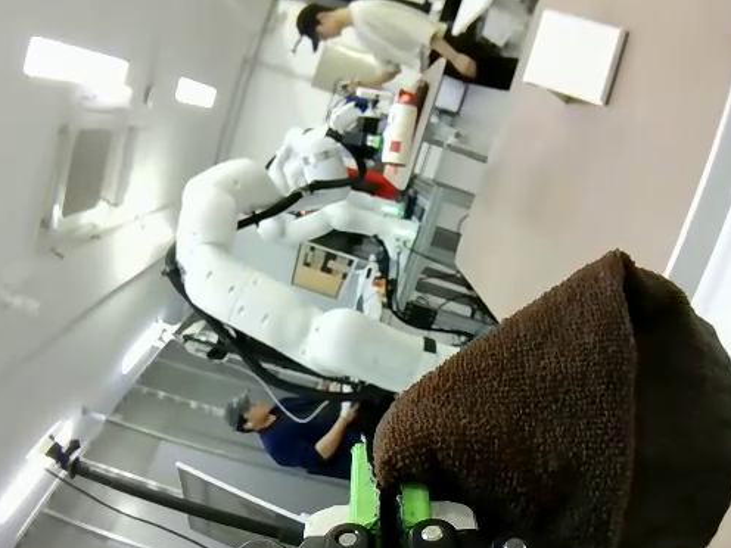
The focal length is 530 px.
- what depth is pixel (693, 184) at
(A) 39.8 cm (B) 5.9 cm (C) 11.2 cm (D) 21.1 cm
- (A) 39.8 cm
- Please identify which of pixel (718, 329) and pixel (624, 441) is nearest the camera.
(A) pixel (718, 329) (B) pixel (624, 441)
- (B) pixel (624, 441)
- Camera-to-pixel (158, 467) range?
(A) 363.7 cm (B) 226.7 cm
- (A) 363.7 cm
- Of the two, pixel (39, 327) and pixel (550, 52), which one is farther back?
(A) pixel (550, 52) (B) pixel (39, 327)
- (B) pixel (39, 327)
